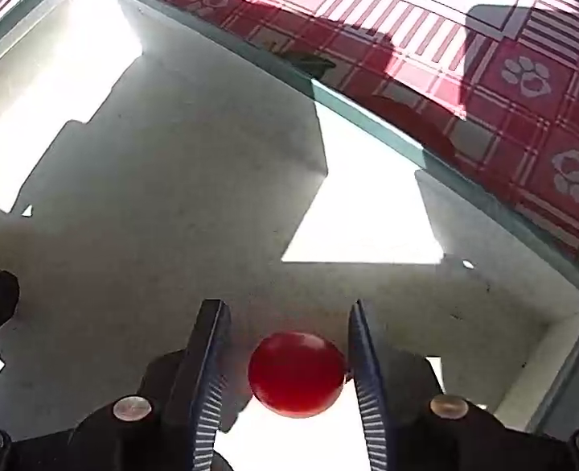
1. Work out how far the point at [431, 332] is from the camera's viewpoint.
Depth: 12.5 cm.
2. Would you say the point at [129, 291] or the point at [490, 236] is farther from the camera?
The point at [129, 291] is further.
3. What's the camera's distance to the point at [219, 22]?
The camera is 17.9 cm from the point at [219, 22].
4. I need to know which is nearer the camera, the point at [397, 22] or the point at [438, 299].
The point at [438, 299] sits closer.
